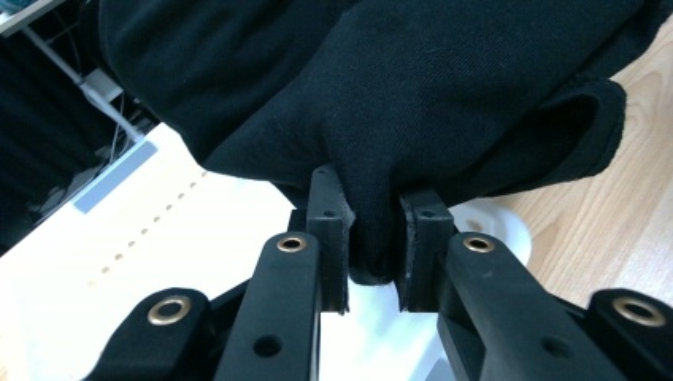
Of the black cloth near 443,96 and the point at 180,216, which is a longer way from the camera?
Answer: the point at 180,216
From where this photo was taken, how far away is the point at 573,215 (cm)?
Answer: 21.7cm
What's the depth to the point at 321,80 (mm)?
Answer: 92mm
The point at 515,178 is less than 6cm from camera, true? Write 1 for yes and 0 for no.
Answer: 0
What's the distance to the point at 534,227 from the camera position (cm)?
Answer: 22.1cm
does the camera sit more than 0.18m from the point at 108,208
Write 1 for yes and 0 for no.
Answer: 1
